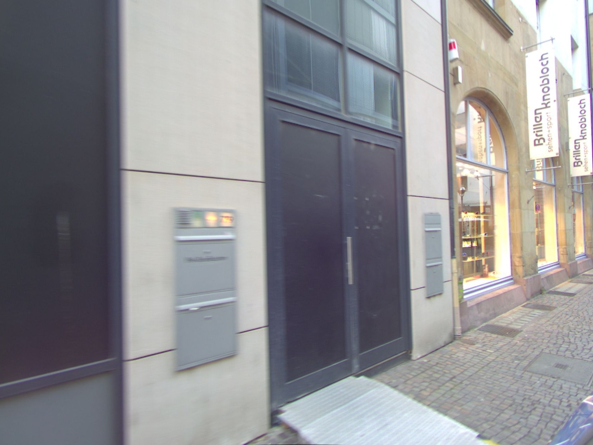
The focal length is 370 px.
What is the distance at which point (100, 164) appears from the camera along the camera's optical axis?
198cm

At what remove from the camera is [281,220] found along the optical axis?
2.83 metres

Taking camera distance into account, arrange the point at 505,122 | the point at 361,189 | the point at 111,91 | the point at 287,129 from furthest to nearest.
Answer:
the point at 505,122
the point at 361,189
the point at 287,129
the point at 111,91

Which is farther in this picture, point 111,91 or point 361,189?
point 361,189

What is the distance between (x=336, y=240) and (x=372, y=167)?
0.90 m

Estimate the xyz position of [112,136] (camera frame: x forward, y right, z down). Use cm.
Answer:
(202, -100, -45)

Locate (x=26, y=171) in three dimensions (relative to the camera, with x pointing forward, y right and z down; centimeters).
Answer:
(176, -128, -23)

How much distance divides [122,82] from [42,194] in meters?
0.71

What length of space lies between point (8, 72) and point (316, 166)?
2083mm

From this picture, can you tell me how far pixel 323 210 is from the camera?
125 inches

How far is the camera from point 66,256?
185cm

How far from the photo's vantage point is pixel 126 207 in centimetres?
206

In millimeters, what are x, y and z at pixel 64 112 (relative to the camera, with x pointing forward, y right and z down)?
(1864, -1169, -533)

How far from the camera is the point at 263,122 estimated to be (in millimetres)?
2697

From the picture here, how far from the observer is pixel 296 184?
2.98 meters

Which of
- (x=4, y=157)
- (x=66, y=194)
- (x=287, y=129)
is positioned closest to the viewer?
(x=4, y=157)

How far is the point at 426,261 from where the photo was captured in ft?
13.9

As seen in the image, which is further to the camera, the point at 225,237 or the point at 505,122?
the point at 505,122

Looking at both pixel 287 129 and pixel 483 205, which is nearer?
pixel 287 129

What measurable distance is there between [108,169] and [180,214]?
462mm

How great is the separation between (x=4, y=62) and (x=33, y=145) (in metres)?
0.37

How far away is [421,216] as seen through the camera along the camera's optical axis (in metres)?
4.20

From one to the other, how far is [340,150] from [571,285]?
27.3 ft
